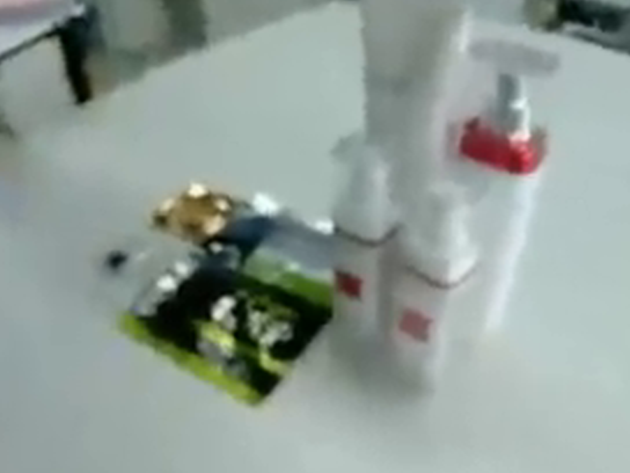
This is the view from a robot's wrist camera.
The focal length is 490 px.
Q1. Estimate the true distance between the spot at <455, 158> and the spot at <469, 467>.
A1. 6 inches

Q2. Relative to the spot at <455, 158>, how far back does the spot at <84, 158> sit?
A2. 11 inches

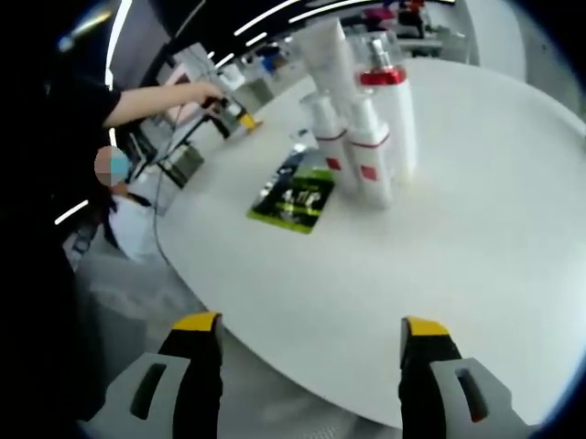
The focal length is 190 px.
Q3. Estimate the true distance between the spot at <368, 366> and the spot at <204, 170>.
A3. 24 inches

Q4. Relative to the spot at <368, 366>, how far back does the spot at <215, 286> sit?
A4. 4 inches

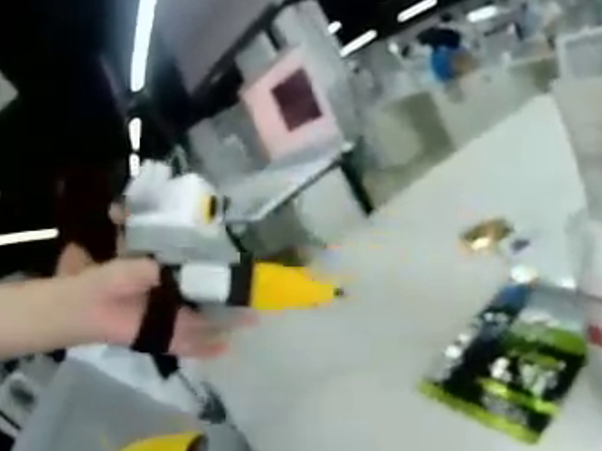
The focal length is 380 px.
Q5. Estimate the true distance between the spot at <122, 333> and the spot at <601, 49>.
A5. 78 inches

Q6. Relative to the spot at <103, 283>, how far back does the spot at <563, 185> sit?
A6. 6 inches

